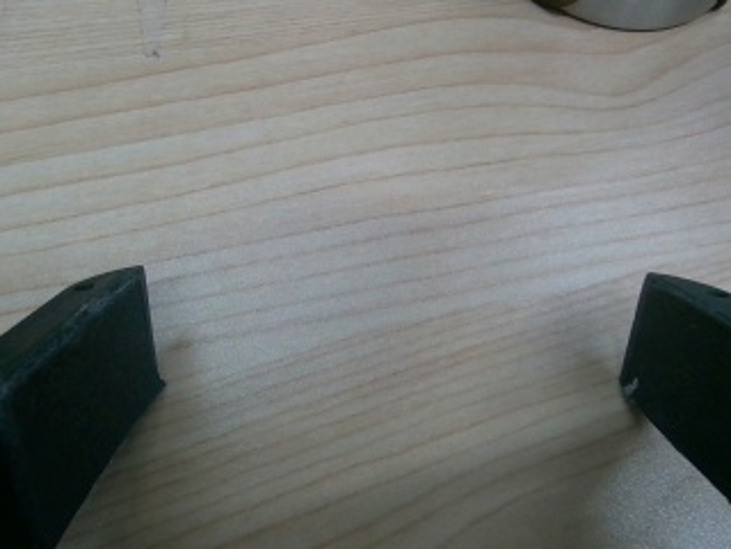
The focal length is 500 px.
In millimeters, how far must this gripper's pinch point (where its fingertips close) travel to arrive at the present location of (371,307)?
9

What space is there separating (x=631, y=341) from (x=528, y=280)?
0.027 meters

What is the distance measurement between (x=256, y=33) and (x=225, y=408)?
0.103 metres

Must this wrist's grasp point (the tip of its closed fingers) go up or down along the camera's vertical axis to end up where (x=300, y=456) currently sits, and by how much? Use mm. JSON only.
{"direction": "down", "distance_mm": 26}

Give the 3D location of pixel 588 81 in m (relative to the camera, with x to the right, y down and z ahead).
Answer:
(0.060, -0.052, 0.135)

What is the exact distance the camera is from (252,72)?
0.430ft

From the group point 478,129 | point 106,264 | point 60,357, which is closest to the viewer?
point 60,357

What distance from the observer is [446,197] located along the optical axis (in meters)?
0.117

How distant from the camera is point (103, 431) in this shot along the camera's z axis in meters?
0.069

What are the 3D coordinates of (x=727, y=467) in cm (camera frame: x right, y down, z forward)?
(5.1, 2.7, 7.2)

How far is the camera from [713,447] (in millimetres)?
74

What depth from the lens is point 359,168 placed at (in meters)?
0.120

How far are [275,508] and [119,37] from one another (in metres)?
0.128

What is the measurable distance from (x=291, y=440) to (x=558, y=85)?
112 mm

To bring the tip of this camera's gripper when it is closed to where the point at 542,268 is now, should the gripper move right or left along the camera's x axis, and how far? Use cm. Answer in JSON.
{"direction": "right", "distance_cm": 3.5}

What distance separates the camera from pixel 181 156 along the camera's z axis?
0.389 feet

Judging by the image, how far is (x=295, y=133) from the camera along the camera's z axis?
0.123 meters

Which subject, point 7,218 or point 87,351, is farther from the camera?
point 7,218

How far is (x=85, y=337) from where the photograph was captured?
2.57 inches

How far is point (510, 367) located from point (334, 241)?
46 millimetres

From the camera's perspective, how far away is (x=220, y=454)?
9.1cm

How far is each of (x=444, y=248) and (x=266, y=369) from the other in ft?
0.154

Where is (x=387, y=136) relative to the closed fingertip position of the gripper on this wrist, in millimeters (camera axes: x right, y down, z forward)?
(1, -42, 10)

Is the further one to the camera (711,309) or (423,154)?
(423,154)

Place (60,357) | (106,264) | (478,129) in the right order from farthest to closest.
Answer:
(478,129) → (106,264) → (60,357)

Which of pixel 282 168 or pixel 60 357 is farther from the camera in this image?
pixel 282 168

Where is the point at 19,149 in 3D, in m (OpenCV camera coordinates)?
(-0.085, -0.031, 0.117)
